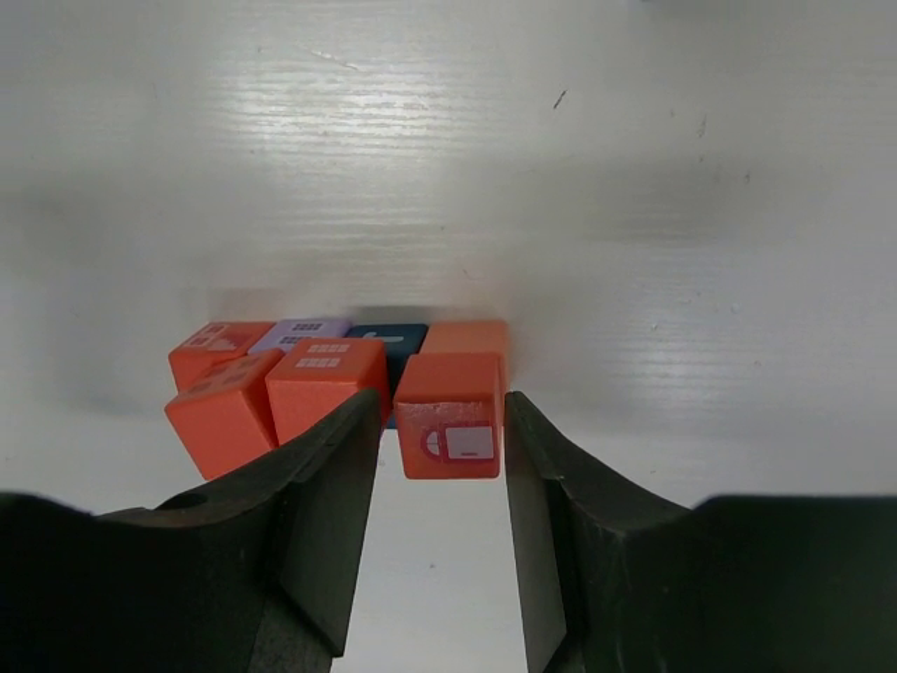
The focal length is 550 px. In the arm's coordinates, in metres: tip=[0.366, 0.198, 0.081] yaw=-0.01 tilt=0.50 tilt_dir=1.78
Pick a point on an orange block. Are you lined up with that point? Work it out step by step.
Orange block: pixel (452, 415)
Where the gripper would land: (447, 380)
Gap right in the picture ≈ 0.003 m
Gap up in the picture ≈ -0.008 m
Picture right, in the arm's axes = (cos(yaw), sin(yaw)) = (cos(-0.01), sin(-0.01)) = (1.000, -0.010)
Picture up, in the arm's axes = (-sin(yaw), cos(yaw)) = (0.010, 1.000)
Move = gap right · picture right + gap up · picture up = 0.003 · (1.000, -0.010) + (-0.008) · (0.010, 1.000) = (0.003, -0.008) m
New position = tip + move = (0.366, 0.198) + (0.003, -0.008) = (0.369, 0.190) m
Length of the move = √(0.003² + (-0.008)²) = 0.009 m
Lined up (within 0.02 m)? 0.009 < 0.02, so yes
